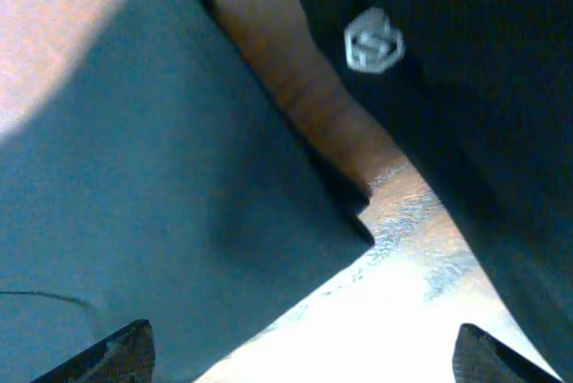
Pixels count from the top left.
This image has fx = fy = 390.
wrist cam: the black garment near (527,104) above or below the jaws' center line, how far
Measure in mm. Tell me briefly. The black garment near (527,104) is 55 mm up.
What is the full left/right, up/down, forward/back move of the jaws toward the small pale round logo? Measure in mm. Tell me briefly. 20 mm right, 68 mm up and 47 mm forward from the fingertips.
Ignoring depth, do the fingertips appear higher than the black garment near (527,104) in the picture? No.
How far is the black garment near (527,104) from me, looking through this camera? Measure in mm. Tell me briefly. 98 mm.
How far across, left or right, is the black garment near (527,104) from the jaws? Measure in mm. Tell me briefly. Something like 57 mm right.
